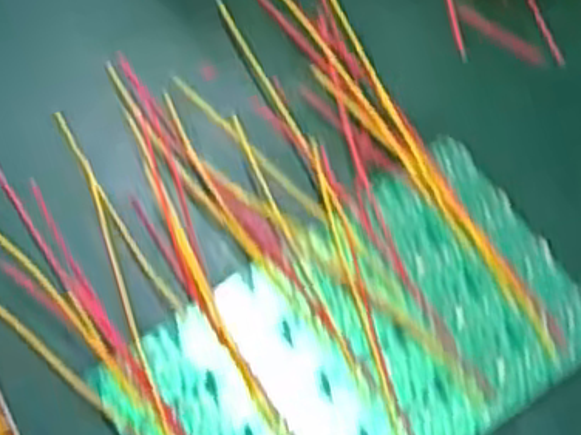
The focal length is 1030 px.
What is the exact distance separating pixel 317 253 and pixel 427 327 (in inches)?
2.08

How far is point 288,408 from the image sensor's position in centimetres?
38.9

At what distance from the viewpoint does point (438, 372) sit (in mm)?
389

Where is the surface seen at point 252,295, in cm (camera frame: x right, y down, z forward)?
(-1.5, 3.1, 40.5)

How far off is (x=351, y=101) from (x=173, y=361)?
0.420 feet

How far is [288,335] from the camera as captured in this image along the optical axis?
15.68 inches

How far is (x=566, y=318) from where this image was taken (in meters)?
0.399

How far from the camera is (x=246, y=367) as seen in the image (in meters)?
0.395

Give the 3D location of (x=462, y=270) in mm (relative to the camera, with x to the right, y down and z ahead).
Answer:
(69, 21, 407)

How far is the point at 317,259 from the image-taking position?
40.9 centimetres

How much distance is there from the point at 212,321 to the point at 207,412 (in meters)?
0.036

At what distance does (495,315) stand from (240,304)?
100 millimetres

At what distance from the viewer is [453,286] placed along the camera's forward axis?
405mm

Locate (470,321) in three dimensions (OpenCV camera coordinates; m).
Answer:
(0.071, 0.041, 0.400)

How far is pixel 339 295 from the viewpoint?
404mm

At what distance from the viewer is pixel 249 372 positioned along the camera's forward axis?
394 mm
